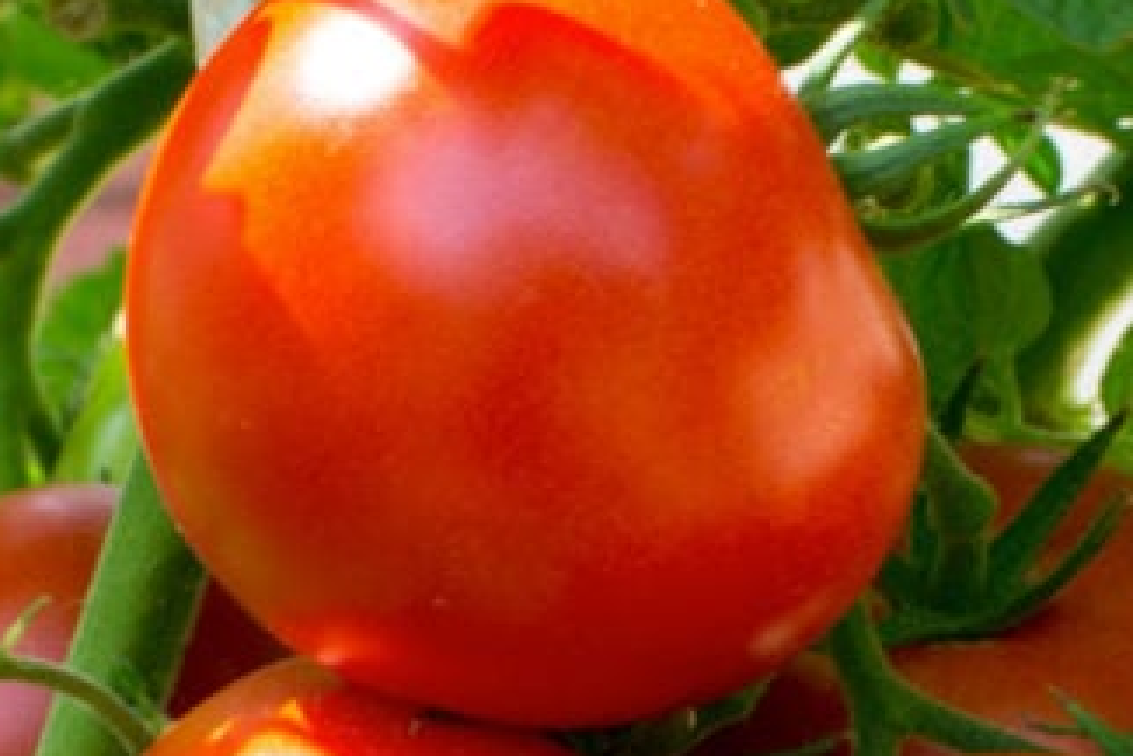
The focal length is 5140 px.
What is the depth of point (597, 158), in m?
0.427
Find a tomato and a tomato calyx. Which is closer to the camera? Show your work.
Tomato: pixel (517, 325), depth ~ 42.6 cm
Tomato calyx: pixel (988, 555), depth ~ 48.4 cm
Comparison: 42.6 < 48.4
Answer: tomato
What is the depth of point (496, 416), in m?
0.428
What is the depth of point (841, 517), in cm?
43.9
